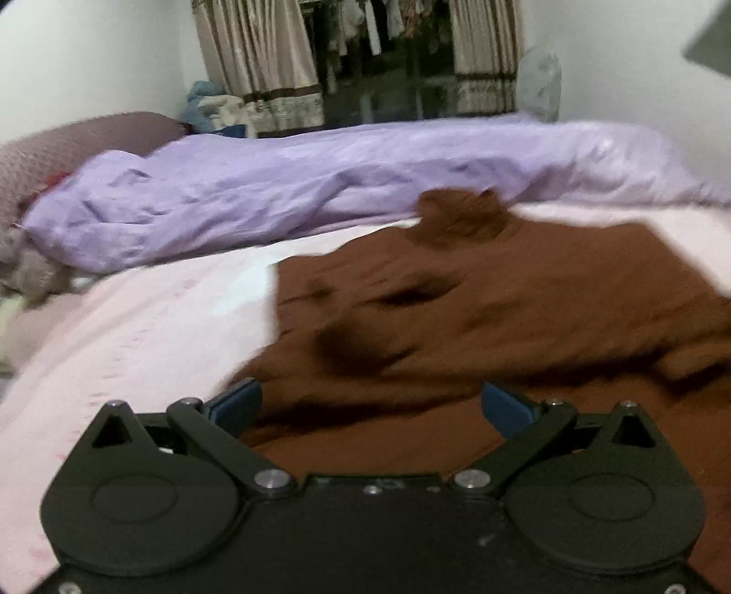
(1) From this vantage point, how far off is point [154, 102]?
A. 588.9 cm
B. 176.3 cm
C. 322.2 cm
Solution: B
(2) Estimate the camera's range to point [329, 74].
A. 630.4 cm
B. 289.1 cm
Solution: B
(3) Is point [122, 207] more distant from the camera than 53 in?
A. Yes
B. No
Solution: B
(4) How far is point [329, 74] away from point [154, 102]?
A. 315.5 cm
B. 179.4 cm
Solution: B
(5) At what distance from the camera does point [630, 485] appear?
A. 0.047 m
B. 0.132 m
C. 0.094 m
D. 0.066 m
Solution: A
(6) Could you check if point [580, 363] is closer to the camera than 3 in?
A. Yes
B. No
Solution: B
